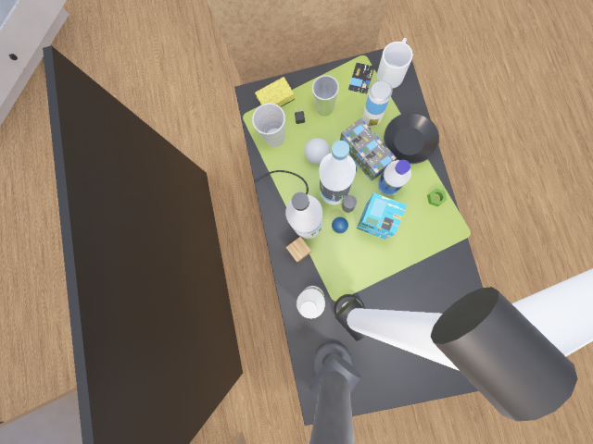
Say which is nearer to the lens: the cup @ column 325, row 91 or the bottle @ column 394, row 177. bottle
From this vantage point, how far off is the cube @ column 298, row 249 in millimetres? 780
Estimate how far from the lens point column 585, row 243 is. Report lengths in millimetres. 1353
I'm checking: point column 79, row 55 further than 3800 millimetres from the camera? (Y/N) N
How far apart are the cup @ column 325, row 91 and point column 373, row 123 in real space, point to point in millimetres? 154
